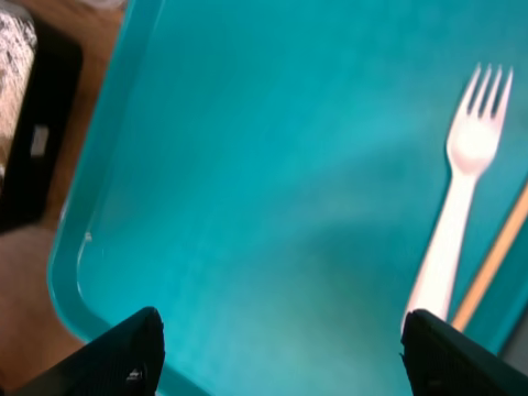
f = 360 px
[request] Splitting the image down the middle, would the left piece hold less or more of the fork located at x=475, y=130 than the right piece?
[reply] less
[request] If the camera had to dodge the fork located at x=475, y=130, which way should it dodge, right or left?
[reply] left
